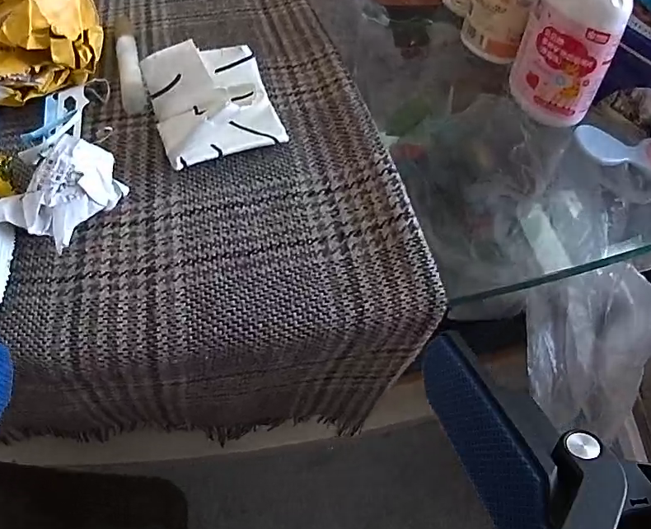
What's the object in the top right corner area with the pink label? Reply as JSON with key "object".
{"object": "white plastic bottle"}

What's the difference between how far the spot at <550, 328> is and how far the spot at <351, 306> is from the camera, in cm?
From the viewpoint, the spot at <550, 328> is farther than the spot at <351, 306> by approximately 13.3 centimeters.

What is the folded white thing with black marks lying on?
The plaid tablecloth

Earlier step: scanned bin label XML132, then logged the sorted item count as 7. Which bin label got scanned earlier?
The scanned bin label was XML132.

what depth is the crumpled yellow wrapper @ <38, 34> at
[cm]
The crumpled yellow wrapper @ <38, 34> sits 19.4 centimeters from the camera.

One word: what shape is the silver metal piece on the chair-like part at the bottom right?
Round

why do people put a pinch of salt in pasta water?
It seasons the pasta from the inside as it cooks.

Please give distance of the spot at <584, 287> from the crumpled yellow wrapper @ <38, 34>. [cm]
The 3D distance between the spot at <584, 287> and the crumpled yellow wrapper @ <38, 34> comes to 35.8 centimeters.

